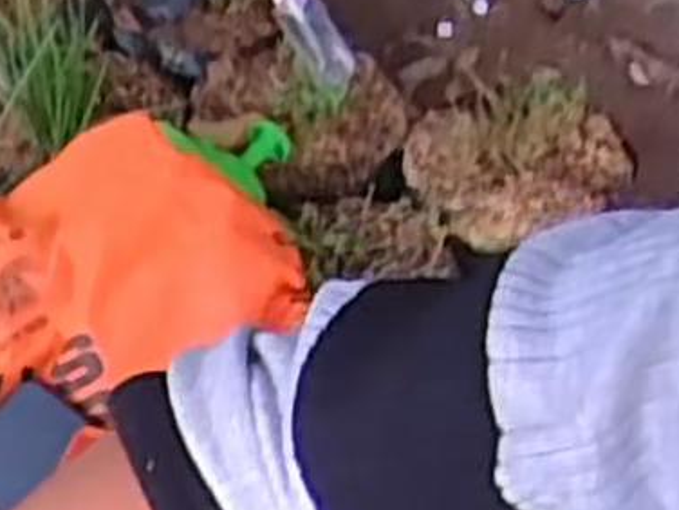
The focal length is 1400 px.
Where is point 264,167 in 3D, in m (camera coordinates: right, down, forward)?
(-0.051, -0.059, 0.950)

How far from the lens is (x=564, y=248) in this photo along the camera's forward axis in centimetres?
35.0

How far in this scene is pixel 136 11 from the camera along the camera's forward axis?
103.6 centimetres

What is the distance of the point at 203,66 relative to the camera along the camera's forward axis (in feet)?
3.299

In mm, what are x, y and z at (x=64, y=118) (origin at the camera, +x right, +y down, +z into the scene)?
(-187, -93, 945)

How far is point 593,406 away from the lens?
310mm

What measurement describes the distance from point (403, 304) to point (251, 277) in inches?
16.99

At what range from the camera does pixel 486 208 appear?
3.020 ft

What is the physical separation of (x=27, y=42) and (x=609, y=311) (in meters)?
0.695

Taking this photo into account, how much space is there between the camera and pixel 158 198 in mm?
804

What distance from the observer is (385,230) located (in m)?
0.885

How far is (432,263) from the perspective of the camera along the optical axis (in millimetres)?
901

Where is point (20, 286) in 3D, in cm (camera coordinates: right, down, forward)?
(-18.9, 1.8, 82.1)

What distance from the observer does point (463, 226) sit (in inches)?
35.66

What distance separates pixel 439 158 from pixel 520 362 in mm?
613

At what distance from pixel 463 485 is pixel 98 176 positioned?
50.7 cm
